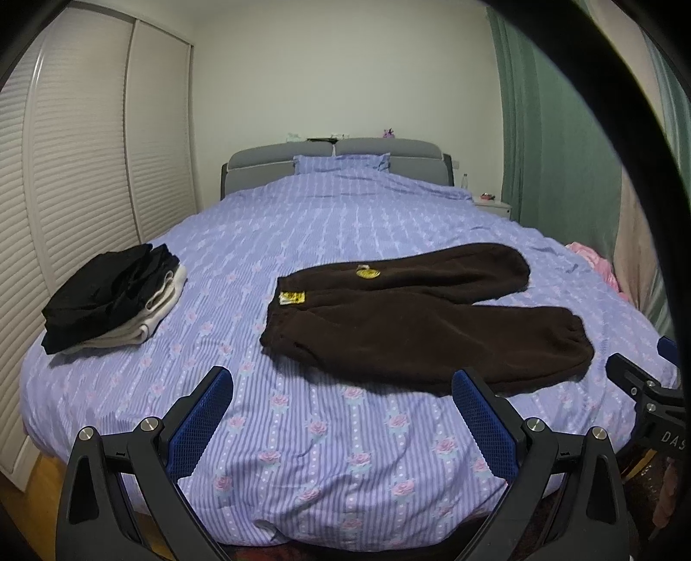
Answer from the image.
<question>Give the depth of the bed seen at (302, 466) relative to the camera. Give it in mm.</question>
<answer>226 mm.</answer>
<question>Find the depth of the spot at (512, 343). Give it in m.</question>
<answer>0.317 m.</answer>
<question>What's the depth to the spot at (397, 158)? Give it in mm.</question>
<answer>1710 mm.</answer>
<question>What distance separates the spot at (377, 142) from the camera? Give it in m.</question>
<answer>1.741 m.</answer>
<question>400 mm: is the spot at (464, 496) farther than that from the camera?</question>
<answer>No.</answer>
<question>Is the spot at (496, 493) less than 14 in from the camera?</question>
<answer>Yes.</answer>
